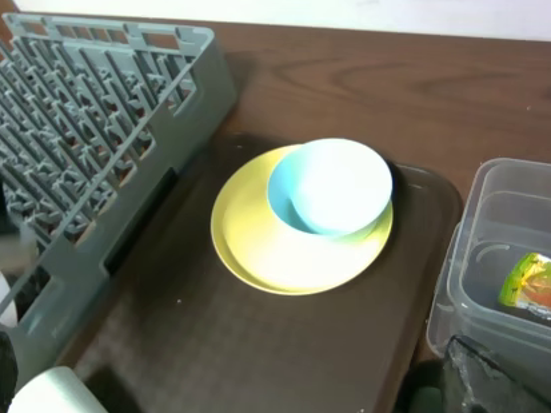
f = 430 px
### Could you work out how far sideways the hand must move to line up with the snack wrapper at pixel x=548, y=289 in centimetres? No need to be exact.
25 cm to the right

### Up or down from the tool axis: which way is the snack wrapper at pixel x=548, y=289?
down

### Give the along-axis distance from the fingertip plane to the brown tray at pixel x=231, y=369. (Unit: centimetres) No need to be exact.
~23 cm

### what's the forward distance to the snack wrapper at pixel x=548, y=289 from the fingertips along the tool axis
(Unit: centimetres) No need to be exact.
~21 cm

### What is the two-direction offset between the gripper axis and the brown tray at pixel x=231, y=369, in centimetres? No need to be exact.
1 cm to the right / 22 cm down

